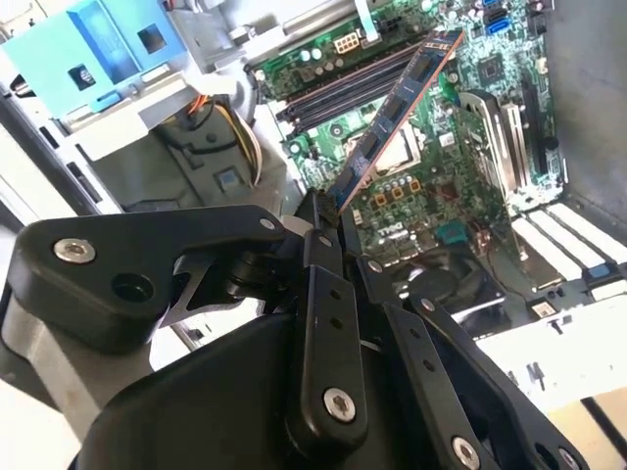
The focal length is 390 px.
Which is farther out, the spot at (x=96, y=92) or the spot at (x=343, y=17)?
spot at (x=343, y=17)
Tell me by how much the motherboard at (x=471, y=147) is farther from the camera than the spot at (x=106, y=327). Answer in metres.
0.283
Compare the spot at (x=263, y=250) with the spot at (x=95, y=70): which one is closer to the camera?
spot at (x=263, y=250)
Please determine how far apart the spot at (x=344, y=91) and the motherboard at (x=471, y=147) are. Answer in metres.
0.125
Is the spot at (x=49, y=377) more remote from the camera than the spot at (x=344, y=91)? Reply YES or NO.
NO
